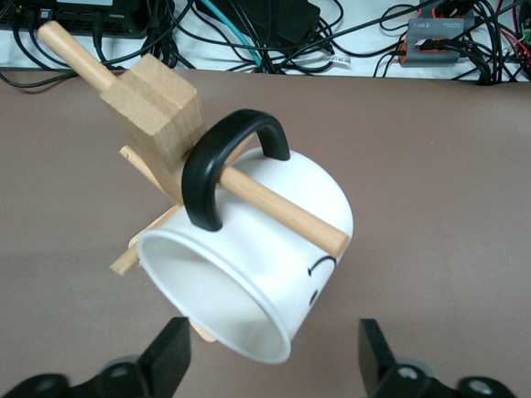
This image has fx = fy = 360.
Question: Figure out the distance from the fingertips to the upright block at pixel (156, 113).
1) 7 in
2) 4 in
Answer: 2

Question: distance gripper fingertips→the cup at pixel (265, 246) (inches)? No need to be exact.
Answer: 2 in

